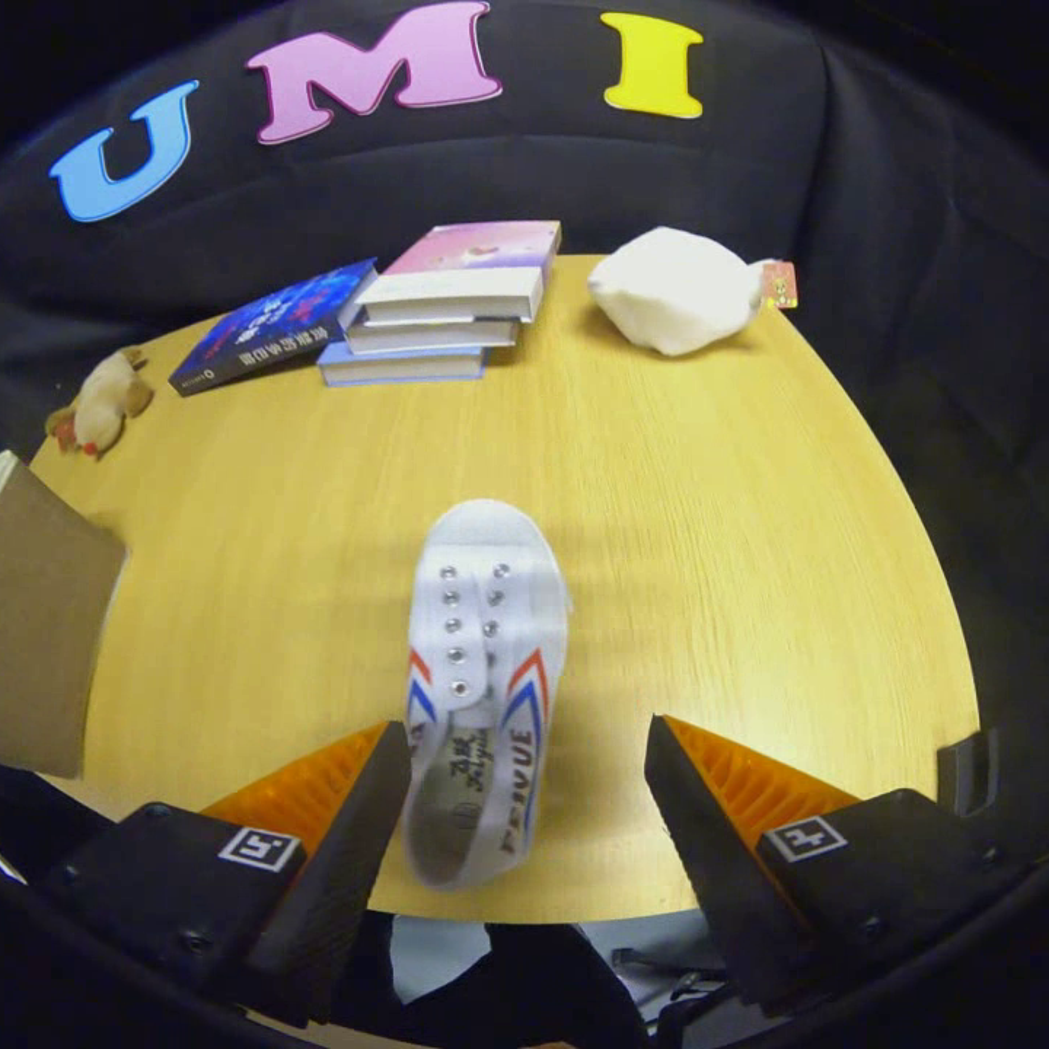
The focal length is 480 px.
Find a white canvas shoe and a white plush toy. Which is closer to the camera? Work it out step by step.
White canvas shoe: at (488, 624), depth ≈ 23.1 cm
White plush toy: at (675, 289), depth ≈ 33.1 cm
Compare the depths: 23.1 < 33.1
Answer: white canvas shoe
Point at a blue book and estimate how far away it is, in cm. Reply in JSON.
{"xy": [417, 366], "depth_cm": 40.8}
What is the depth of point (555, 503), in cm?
32.4
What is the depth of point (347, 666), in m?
0.269
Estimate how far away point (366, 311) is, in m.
0.398
